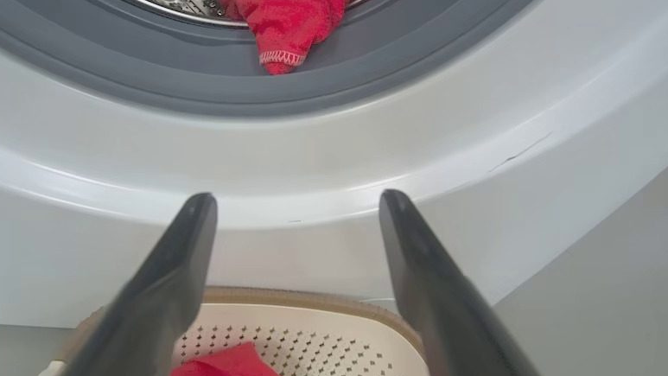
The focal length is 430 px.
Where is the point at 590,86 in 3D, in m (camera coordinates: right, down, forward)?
(0.132, -0.053, 0.219)

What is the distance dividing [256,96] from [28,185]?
142mm

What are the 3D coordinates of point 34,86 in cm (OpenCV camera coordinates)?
(-14.7, -4.9, 18.8)

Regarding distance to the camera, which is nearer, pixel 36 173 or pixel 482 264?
pixel 36 173

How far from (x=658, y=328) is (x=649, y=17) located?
0.569 metres

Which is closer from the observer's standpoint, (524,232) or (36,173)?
(36,173)

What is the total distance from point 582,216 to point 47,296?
1.344 feet

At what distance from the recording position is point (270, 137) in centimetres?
23.6

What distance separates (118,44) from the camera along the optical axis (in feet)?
0.635

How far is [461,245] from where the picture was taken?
0.320m

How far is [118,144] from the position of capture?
22.6 cm

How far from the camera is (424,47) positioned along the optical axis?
0.647 ft

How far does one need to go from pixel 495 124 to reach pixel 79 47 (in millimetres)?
222

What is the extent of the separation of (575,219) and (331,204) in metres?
0.173

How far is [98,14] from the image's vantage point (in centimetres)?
20.1

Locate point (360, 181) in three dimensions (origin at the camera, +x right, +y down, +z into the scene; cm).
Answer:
(1.7, -0.5, 27.0)

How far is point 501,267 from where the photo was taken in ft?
1.170

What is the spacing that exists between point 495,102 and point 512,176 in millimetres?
52

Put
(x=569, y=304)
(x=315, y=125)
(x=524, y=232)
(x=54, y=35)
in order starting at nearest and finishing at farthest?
(x=54, y=35)
(x=315, y=125)
(x=524, y=232)
(x=569, y=304)

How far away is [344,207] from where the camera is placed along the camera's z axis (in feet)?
0.901

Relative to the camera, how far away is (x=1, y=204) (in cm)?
23.0

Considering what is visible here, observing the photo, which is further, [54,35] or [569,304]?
[569,304]

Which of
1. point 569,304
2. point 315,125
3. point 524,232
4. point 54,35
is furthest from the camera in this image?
point 569,304
